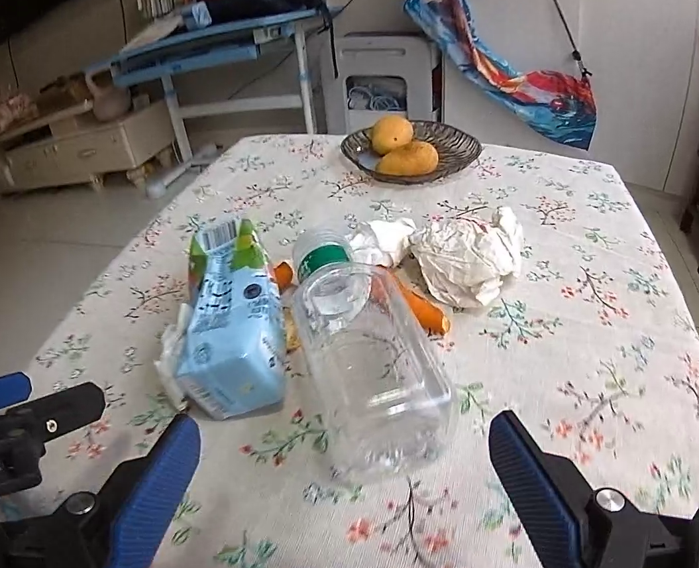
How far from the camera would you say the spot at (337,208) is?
approx. 0.366 meters
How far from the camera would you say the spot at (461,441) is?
approx. 0.187 meters
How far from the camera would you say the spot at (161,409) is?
approx. 0.212 meters
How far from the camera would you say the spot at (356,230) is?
approx. 0.290 meters
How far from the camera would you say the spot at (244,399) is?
approx. 0.194 meters
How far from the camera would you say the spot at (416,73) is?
approx. 1.096 meters
